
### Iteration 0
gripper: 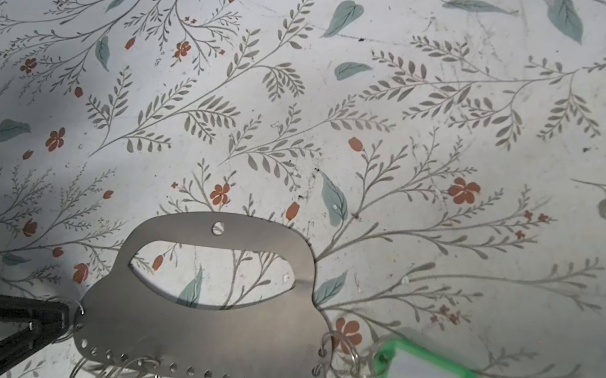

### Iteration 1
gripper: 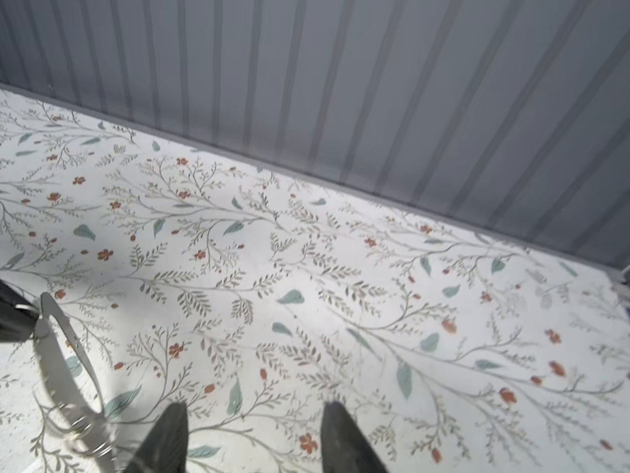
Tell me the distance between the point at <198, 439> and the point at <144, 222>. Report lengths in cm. 24.9 cm.
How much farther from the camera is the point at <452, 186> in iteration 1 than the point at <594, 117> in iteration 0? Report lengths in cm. 37.7 cm.
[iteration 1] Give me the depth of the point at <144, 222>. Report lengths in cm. 40.3 cm.
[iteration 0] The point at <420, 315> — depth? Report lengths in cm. 16.3 cm.
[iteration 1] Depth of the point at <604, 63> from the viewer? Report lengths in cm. 41.8 cm.
